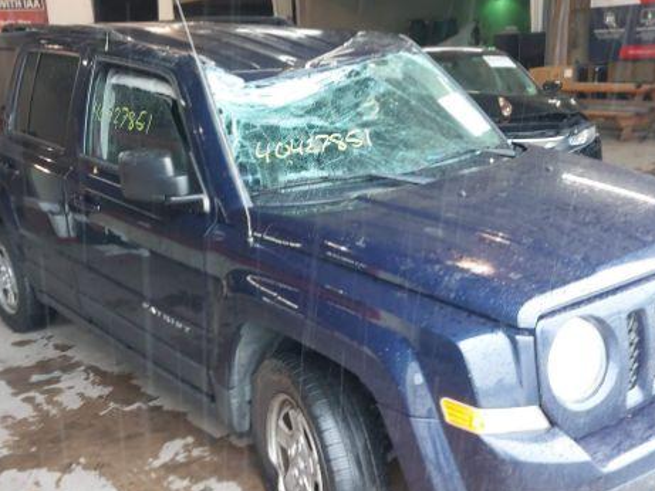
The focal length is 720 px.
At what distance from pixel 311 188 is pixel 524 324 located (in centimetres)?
112

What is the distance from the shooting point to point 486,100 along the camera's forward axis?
7675 mm

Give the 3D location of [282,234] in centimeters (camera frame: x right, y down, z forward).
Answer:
(-15, -4, 243)

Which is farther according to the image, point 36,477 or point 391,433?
point 36,477

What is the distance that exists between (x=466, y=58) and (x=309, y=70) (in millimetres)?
5654

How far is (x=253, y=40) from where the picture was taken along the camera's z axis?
10.9 feet

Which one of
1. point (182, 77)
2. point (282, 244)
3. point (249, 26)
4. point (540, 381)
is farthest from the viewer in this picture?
point (249, 26)

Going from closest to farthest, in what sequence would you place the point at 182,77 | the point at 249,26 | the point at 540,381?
the point at 540,381 < the point at 182,77 < the point at 249,26

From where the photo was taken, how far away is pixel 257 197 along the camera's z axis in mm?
2656

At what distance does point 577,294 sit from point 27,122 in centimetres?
320

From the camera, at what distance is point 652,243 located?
2227 millimetres

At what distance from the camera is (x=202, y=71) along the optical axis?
283cm

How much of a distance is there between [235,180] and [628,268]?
137cm

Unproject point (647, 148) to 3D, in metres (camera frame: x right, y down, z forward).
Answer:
(4.52, -1.38, 10.30)

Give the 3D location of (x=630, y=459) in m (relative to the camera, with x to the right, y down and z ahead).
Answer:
(0.82, 0.58, 1.96)

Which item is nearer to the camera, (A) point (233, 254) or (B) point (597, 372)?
(B) point (597, 372)

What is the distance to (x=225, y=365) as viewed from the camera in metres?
2.71

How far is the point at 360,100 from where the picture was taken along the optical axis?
314 centimetres

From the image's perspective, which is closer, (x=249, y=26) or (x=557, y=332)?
(x=557, y=332)

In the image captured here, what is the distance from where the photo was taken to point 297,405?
7.91ft

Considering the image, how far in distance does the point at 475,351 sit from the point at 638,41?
1237 centimetres

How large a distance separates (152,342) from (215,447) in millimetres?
590

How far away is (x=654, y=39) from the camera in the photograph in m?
12.3
